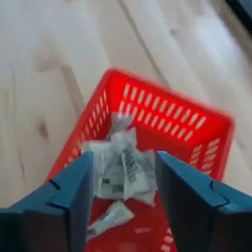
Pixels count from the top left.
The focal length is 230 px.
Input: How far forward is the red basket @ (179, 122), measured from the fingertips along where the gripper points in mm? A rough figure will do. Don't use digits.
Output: One hundred millimetres.
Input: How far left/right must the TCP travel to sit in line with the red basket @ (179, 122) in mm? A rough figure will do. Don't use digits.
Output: Fifty-four millimetres right.
